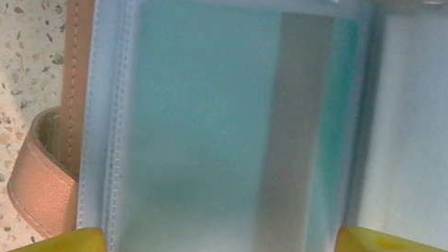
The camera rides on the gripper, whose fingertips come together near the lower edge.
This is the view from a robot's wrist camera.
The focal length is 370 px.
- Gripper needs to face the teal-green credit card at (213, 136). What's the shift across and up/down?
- Left 0.2 centimetres, then up 2.6 centimetres
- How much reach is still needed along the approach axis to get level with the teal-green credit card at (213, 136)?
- 1.1 centimetres
